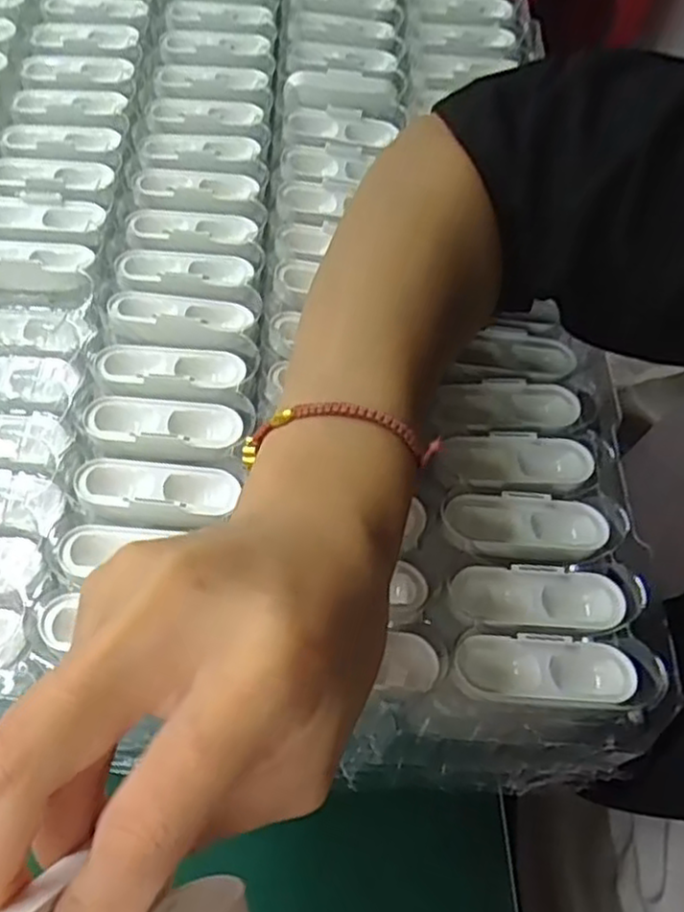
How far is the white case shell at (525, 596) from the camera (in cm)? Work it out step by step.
Endpoints: (445, 595), (627, 605)
True span ≈ 7.2 cm
Span in the image = √((627 - 445)² + (605 - 595)²) = 182 px
Focal length ≈ 700 px
Distance = focal length × true span / span in the image = 700 × 7.2 / 182 = 27.7 cm
